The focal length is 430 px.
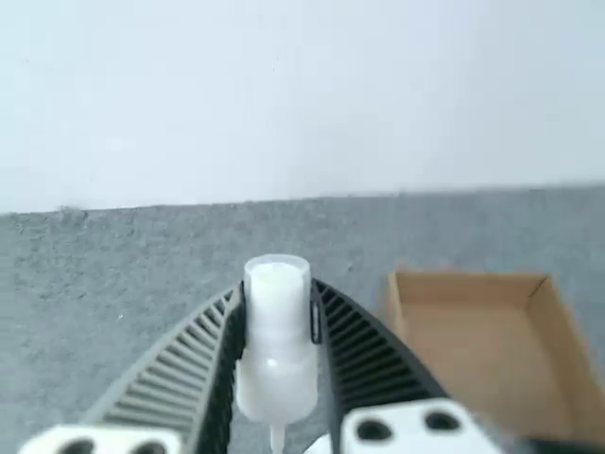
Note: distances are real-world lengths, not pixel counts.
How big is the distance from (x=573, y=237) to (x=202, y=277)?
453mm

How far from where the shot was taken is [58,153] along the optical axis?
18.83 inches

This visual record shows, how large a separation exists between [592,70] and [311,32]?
1.046 feet

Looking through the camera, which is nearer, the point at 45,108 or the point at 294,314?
the point at 294,314

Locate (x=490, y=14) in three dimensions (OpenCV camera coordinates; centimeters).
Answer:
(18.5, -20.8, 41.8)

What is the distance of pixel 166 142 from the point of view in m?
0.48

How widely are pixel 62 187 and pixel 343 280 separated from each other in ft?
1.15

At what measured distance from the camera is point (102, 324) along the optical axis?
41.3 centimetres

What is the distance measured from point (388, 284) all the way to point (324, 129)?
0.20 metres

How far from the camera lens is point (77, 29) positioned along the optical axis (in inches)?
15.34

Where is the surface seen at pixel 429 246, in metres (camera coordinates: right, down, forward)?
(0.154, 0.021, 0.511)

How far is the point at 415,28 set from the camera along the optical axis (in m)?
0.42

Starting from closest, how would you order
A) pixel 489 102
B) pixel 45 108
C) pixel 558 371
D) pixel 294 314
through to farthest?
1. pixel 294 314
2. pixel 558 371
3. pixel 45 108
4. pixel 489 102

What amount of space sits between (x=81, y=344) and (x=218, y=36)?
12.42 inches

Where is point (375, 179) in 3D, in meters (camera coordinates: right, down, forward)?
(0.097, -0.064, 0.552)

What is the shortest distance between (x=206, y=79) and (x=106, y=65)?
3.74 inches

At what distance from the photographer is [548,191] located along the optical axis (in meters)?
0.60

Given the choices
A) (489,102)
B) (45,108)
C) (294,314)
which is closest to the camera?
(294,314)

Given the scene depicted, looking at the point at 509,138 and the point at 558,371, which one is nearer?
the point at 558,371

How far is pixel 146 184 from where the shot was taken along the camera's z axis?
52.0cm

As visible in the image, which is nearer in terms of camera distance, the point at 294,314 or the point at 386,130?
the point at 294,314

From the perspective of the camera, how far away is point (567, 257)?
0.51 m

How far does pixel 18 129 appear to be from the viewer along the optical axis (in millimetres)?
454
